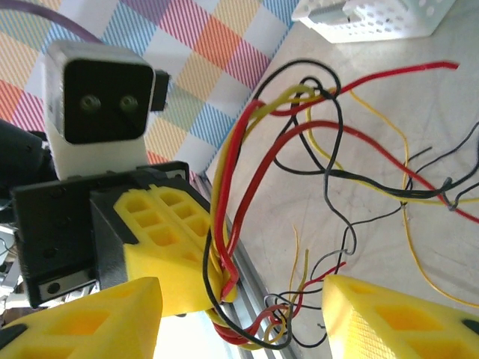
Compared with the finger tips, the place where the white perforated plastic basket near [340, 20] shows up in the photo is higher.
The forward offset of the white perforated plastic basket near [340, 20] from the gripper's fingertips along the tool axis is 13.7 in.
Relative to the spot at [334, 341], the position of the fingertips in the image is higher.
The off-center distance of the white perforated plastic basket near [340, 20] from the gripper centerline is 5.0 in to the right.
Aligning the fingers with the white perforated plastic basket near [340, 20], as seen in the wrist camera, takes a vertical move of 3.6 in up.
